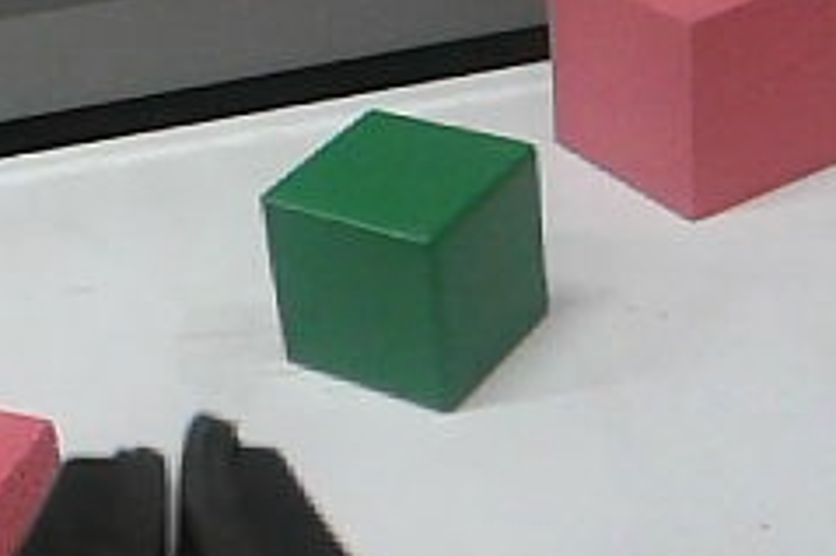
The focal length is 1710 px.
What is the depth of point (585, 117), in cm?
47.7
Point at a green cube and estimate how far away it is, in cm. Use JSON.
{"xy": [400, 229], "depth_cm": 37.9}
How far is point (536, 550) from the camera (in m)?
0.353
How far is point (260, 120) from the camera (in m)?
0.540
